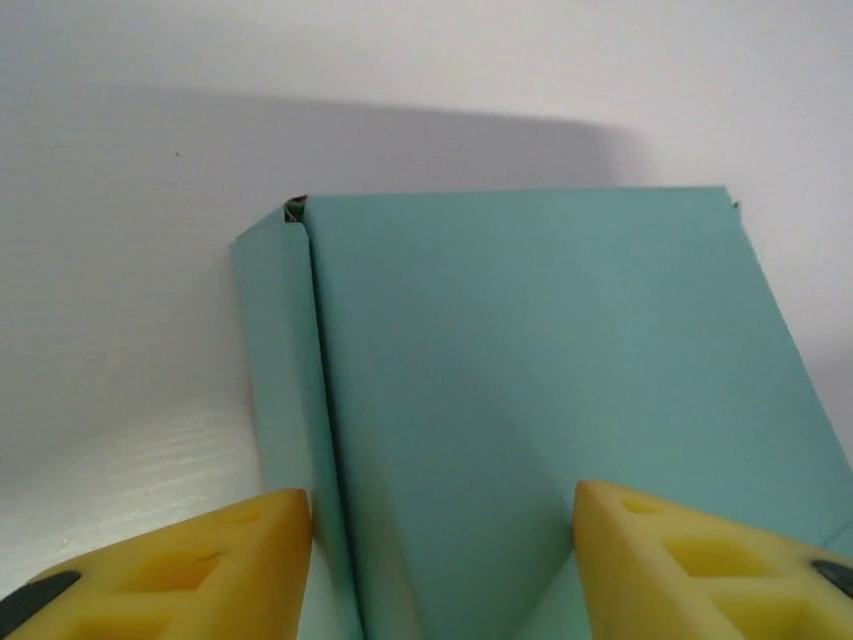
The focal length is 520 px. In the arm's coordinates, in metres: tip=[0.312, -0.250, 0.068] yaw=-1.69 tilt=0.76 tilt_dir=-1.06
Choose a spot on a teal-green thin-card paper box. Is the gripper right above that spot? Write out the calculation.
Teal-green thin-card paper box: at (525, 343)
Spot straight below the gripper: (433, 513)
Gap right in the picture ≈ 0.021 m
Gap up in the picture ≈ 0.030 m
Picture right, in the arm's axes = (cos(yaw), sin(yaw)) = (cos(-1.69), sin(-1.69)) = (-0.119, -0.993)
Picture up, in the arm's axes = (-sin(yaw), cos(yaw)) = (0.993, -0.119)
Move = gap right × picture right + gap up × picture up = 0.021 × (-0.119, -0.993) + 0.030 × (0.993, -0.119) = (0.027, -0.024) m
Target = tip + move = (0.312, -0.250) + (0.027, -0.024) = (0.339, -0.274) m
Length of the move = √(0.027² + (-0.024)²) = 0.036 m
Lined up (within 0.02 m)? 0.036 ≥ 0.02, so no
